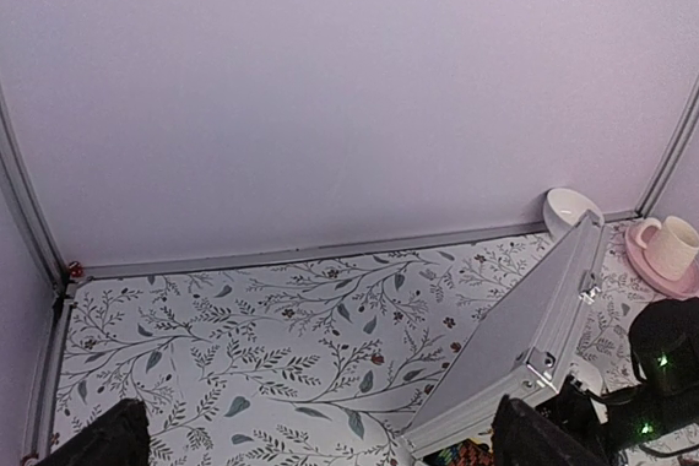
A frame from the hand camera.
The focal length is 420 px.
the case lid horizontal side vs hand ... right
